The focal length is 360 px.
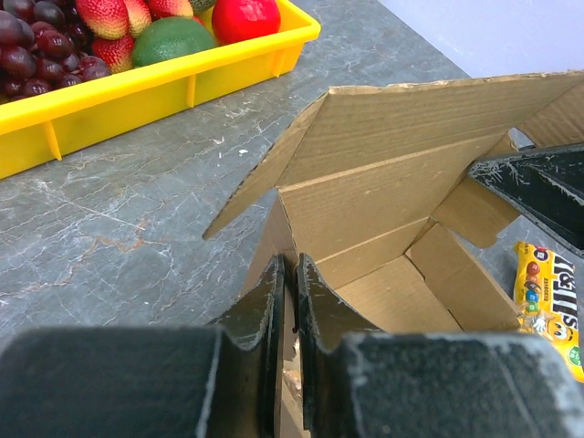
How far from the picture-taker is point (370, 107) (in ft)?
0.384

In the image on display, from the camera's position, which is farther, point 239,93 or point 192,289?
point 239,93

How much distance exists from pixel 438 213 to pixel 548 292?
14.2 centimetres

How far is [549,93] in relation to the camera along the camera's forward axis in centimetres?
19.1

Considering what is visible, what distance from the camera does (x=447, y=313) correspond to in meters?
0.311

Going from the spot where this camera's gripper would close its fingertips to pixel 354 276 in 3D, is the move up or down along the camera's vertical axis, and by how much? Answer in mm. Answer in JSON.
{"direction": "down", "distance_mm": 25}

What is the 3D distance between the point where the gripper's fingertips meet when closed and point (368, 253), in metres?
0.125

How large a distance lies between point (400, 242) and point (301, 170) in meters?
0.182

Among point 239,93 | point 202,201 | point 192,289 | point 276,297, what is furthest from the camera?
point 239,93

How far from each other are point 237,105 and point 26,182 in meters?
0.203

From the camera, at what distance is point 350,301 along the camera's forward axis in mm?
278

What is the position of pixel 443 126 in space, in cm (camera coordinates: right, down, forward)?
(6.8, -4.4, 16.7)

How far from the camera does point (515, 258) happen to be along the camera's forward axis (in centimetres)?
37.2

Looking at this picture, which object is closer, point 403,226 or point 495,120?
point 495,120

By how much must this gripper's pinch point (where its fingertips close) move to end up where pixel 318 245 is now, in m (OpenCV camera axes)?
(0.014, -0.006, 0.047)

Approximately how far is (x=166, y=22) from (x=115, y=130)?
10.9 centimetres

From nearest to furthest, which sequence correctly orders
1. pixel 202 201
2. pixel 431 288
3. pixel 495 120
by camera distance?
pixel 495 120
pixel 202 201
pixel 431 288

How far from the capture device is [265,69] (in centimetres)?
39.8

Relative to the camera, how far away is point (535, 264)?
13.32 inches

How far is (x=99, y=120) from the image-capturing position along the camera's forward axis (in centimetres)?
27.0

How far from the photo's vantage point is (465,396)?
3.1 cm

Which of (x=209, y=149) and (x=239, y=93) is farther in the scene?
(x=239, y=93)

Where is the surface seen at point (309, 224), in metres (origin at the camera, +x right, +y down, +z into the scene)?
(0.006, 0.002, 0.170)

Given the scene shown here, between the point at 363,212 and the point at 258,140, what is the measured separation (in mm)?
191

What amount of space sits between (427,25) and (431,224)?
0.569 meters

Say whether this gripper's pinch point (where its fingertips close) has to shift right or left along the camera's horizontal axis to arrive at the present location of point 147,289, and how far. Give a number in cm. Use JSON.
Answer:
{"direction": "left", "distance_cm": 9.7}

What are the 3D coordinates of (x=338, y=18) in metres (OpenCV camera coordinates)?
(0.069, -0.338, 0.597)
